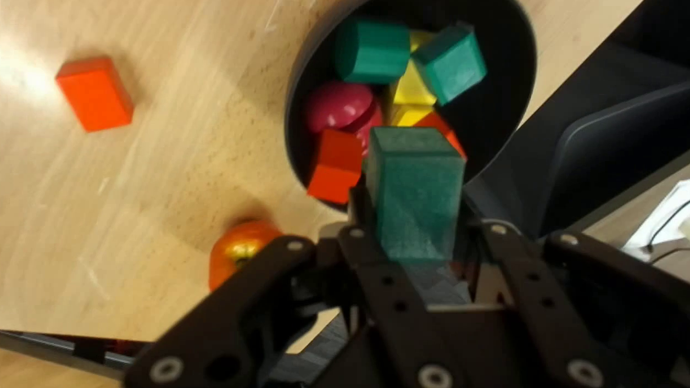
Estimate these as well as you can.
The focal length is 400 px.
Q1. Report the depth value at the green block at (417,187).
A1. Approx. 5.5 inches

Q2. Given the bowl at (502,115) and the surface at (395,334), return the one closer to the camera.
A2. The surface at (395,334)

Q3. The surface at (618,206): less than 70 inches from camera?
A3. Yes

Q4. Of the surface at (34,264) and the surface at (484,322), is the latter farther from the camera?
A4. No

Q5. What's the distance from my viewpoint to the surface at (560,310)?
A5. Approx. 3.3 inches

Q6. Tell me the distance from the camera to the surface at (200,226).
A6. Approx. 13.8 inches

